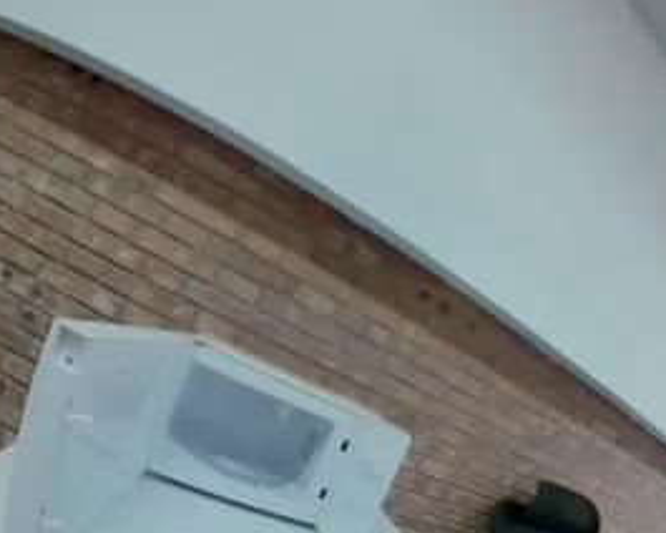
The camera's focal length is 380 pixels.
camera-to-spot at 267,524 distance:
24.0 inches.
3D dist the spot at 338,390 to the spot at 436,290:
16.1 inches.
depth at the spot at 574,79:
46.1 inches.
